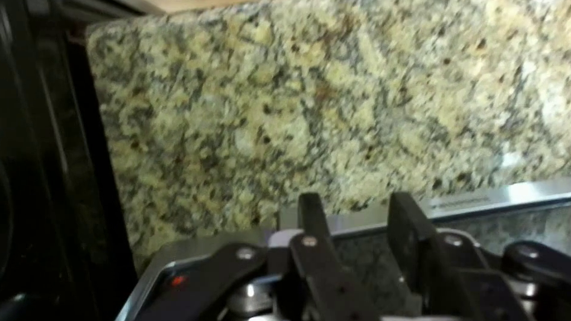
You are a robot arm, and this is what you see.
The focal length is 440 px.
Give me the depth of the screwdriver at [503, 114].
The camera can't see the screwdriver from here.
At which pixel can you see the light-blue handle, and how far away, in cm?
There isn't a light-blue handle in this view.
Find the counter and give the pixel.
[312, 102]
